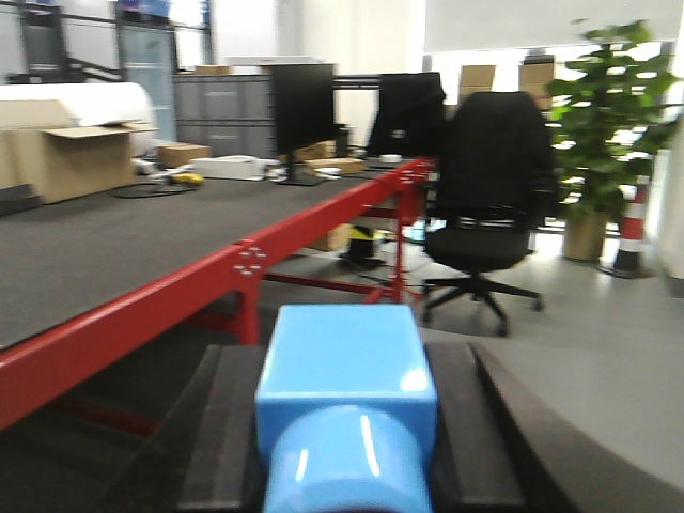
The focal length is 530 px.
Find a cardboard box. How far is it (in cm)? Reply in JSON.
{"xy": [179, 154], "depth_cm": 251.5}
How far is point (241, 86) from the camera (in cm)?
267.9
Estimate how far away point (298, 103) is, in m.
2.10
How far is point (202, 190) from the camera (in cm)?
204.9
